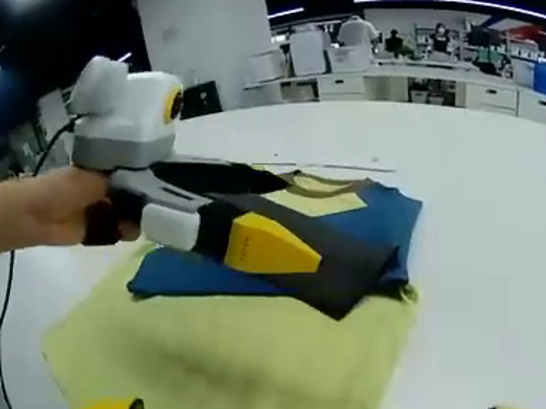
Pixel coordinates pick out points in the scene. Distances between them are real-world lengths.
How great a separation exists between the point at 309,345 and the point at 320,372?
0.086 feet

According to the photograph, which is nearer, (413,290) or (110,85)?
(110,85)

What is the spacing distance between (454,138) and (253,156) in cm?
43.2

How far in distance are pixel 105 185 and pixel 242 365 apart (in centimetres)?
16.4

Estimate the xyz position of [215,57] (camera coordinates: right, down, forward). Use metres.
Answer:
(-0.575, -1.431, 2.601)

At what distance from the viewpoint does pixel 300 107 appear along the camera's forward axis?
1045mm

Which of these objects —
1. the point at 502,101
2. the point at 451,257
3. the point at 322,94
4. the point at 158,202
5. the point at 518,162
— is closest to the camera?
the point at 158,202

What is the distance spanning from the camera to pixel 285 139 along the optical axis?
0.696m

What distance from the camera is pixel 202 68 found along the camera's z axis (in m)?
2.714

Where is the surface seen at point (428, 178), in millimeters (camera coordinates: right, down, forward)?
(230, -48, 406)

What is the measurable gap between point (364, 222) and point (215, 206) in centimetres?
20.9

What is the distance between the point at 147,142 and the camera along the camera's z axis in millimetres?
177

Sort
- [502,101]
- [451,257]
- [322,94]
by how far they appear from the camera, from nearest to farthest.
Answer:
1. [451,257]
2. [502,101]
3. [322,94]

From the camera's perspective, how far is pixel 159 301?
289mm

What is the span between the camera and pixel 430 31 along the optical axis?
14.952 ft

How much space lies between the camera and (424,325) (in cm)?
19.6

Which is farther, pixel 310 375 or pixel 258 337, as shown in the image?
pixel 258 337

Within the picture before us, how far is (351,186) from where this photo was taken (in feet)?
1.329

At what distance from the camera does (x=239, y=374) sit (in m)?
0.196

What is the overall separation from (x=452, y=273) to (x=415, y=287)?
0.044 m

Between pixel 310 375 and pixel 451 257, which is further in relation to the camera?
pixel 451 257

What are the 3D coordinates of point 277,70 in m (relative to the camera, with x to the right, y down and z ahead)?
(0.013, -1.240, 2.550)

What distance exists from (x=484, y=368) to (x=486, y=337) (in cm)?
3.0
